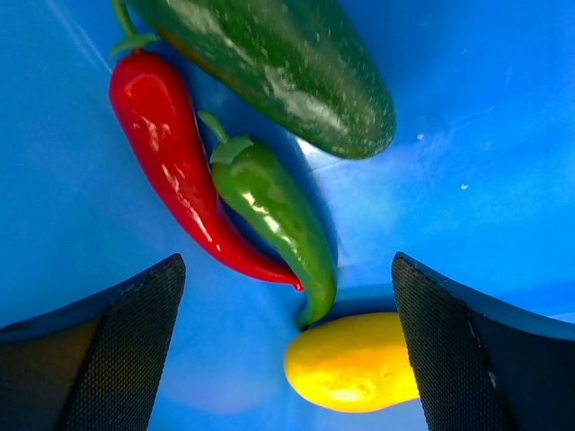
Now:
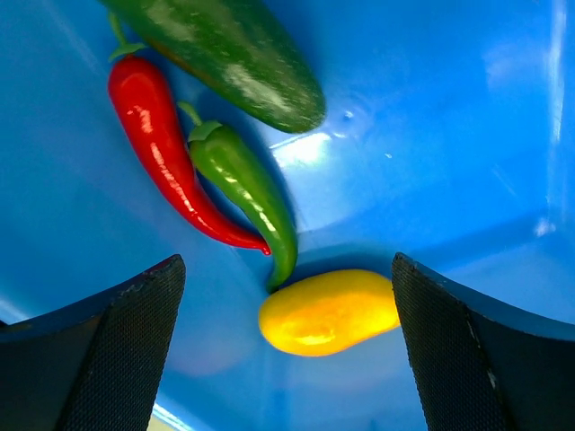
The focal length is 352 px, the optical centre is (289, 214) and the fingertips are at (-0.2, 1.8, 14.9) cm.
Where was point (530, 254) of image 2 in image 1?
out of view
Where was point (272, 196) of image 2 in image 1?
[310, 227]
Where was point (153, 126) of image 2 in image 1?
[165, 141]
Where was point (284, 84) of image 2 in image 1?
[343, 96]
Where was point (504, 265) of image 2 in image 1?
out of view
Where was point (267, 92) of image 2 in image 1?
[319, 106]
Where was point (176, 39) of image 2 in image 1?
[197, 29]
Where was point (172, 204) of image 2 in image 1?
[188, 232]
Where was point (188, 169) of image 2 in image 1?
[208, 193]
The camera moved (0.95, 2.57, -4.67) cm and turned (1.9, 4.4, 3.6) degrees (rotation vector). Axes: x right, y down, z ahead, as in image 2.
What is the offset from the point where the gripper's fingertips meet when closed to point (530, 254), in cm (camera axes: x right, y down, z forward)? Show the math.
Match in image 1: out of view, so can't triangulate
Depth by eye ≈ 27.8 cm
Right of the camera ≈ 19.4 cm
Down from the camera ≈ 3.3 cm
Offset = (right, down, depth) - fingertips = (19.4, 3.3, 27.8) - (-0.2, 1.8, 14.9) = (19.6, 1.5, 12.9) cm
Would the fingertips close on that exact spot? no
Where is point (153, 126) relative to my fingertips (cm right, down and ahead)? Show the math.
Match in image 1: (165, 141)
Lens distortion: small
Corrected for the turn = (165, 141) rotated by (-1.9, -4.4, -3.6) degrees = (130, 160)
Shift in y = 160 - 126 = 34 px
Pixels from centre = 160 - 214 = -54 px
Depth = (focal length · move down - pixels from centre · move ahead) / shift = (352 · 2.57 - (-54) · (-4.67)) / 34 = (904.64 - 252.18) / 34 = 652.46 / 34 = 19.2 cm
Right of the camera = (x - centre x) · depth / focal length = (153 - 289) · 19.2 / 352 = -7.4 cm
Down from the camera = (y - centre y) · depth / focal length = (126 - 214) · 19.2 / 352 = -4.8 cm
Offset = (right, down, depth) - fingertips = (-7.4, -4.8, 19.2) - (-0.2, 1.8, 14.9) = (-7.2, -6.6, 4.3) cm
Would the fingertips close on that exact spot? no
